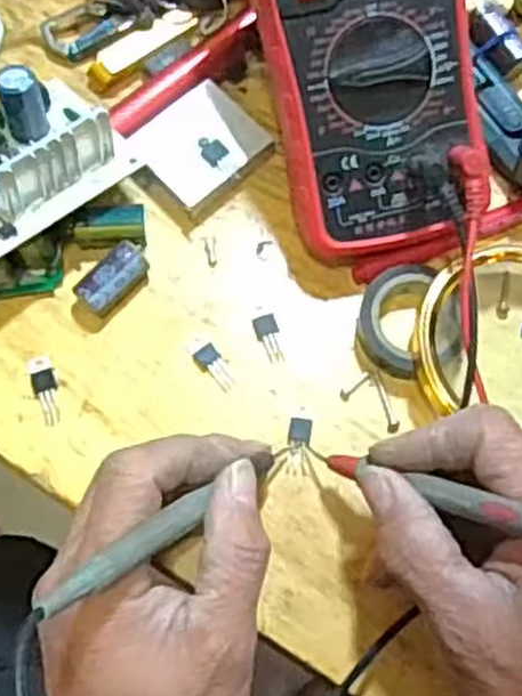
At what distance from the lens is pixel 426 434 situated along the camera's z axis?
33.1cm

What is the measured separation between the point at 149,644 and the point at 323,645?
0.302 ft

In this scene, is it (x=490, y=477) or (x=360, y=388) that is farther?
(x=360, y=388)

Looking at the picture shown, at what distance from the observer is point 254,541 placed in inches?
12.77

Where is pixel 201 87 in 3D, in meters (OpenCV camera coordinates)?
(-0.029, -0.126, 0.424)

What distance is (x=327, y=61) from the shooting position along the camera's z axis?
0.360 meters

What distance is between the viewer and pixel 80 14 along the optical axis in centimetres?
45.6

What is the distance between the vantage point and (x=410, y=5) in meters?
0.356

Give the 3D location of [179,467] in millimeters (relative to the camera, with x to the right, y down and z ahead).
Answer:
(-28, 41, 325)

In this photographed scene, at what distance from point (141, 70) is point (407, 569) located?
0.890 feet

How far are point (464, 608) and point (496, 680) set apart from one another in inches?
0.97

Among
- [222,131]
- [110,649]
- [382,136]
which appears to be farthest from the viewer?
[222,131]

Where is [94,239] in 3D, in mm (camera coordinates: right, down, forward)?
(-76, -50, 410)

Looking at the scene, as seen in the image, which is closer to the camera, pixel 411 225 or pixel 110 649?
pixel 110 649

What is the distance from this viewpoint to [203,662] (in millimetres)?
312

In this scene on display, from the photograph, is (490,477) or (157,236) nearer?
(490,477)

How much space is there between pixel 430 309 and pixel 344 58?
0.112 m

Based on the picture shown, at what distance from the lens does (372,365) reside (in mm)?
403

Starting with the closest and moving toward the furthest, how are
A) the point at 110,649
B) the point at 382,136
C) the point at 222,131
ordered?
the point at 110,649 → the point at 382,136 → the point at 222,131

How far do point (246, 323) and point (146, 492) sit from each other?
11.6 cm

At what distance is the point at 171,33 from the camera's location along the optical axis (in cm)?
44.4

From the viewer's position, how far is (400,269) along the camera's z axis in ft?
1.294

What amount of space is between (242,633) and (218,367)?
0.123m
